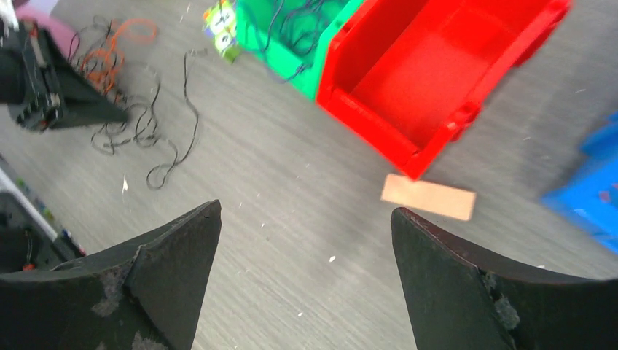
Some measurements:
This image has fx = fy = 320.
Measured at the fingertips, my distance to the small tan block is 16.2 cm.
